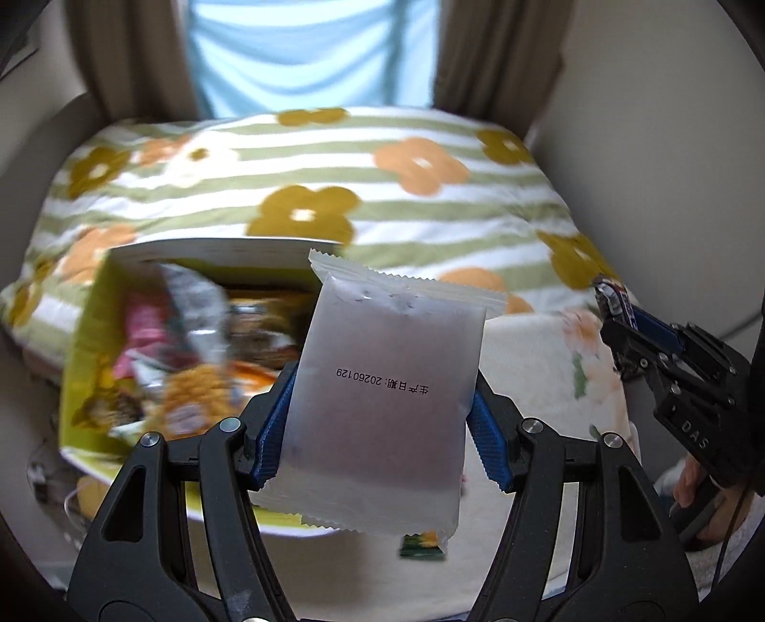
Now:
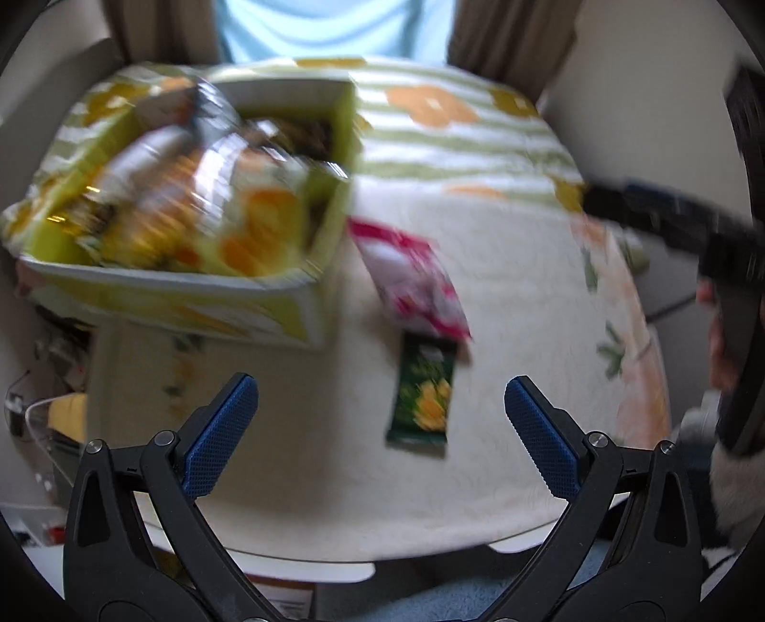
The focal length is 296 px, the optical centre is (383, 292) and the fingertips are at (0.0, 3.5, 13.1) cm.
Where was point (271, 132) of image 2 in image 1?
[262, 322]
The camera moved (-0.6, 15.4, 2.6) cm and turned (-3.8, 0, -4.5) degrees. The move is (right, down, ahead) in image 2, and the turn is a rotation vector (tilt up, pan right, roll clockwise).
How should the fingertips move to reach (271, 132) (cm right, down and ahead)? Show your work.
In image 1: (262, 322)
Lens distortion: too large to triangulate
Depth ≈ 24.8 cm
Right of the camera ≈ -11.1 cm
Down from the camera ≈ -15.9 cm
From the fingertips = (right, down, depth) - fingertips = (-11.1, -15.9, 24.8) - (0.0, 3.5, 13.1) = (-11.1, -19.4, 11.7) cm
Is that point where the fingertips would close? no
